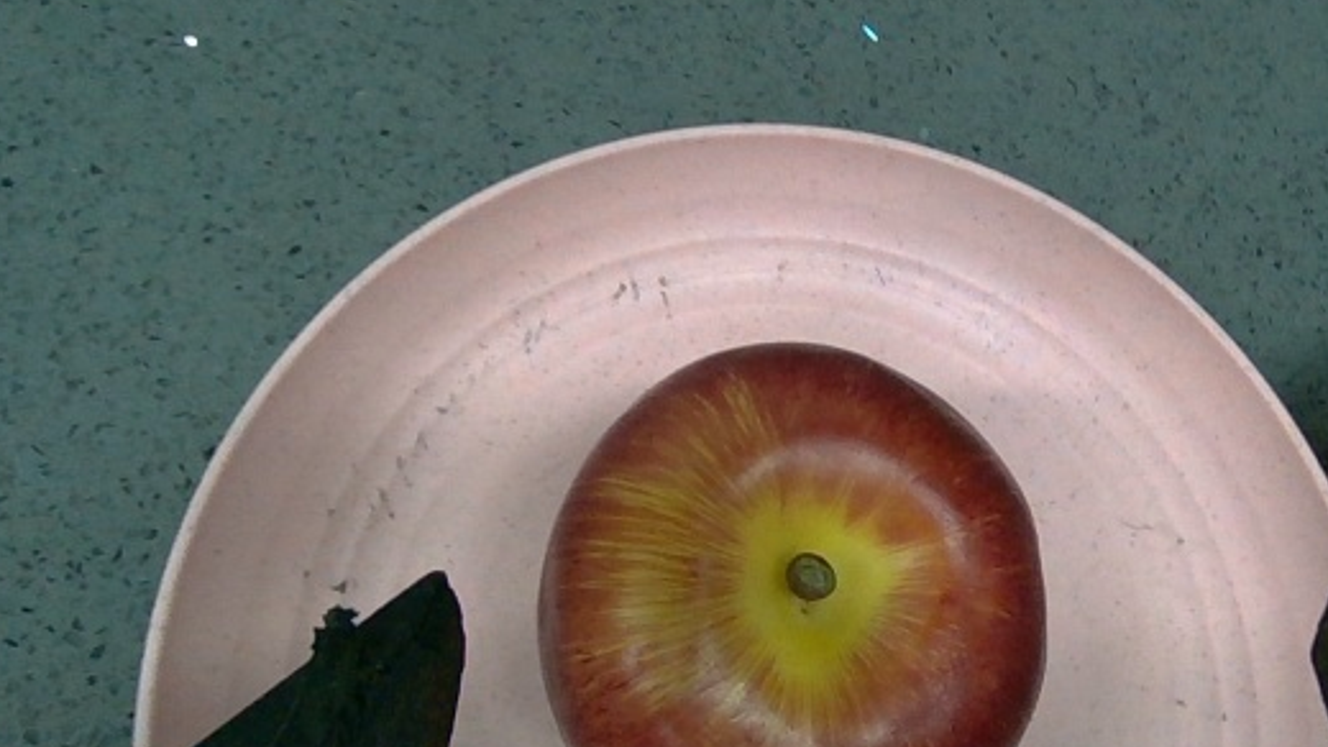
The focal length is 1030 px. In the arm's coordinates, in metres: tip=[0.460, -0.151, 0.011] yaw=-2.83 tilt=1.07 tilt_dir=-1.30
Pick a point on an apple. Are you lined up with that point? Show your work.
Apple: pixel (794, 625)
Where the gripper would land, going straight down: (831, 723)
Gap right in the image ~ -0.006 m
Gap up in the image ~ 0.012 m
Image right, in the arm's axes = (cos(yaw), sin(yaw)) = (cos(-2.83), sin(-2.83)) = (-0.952, -0.307)
Image up, in the arm's axes = (-sin(yaw), cos(yaw)) = (0.307, -0.952)
Move = gap right * image right + gap up * image up = -0.006 * (-0.952, -0.307) + 0.012 * (0.307, -0.952) = (0.009, -0.010) m
Goal = tip + move = (0.460, -0.151) + (0.009, -0.010) = (0.469, -0.161) m
Distance to move = sqrt(0.009**2 + (-0.010)**2) = 0.013 m
Lined up (within 0.02 m)? 0.013 < 0.02, so yes
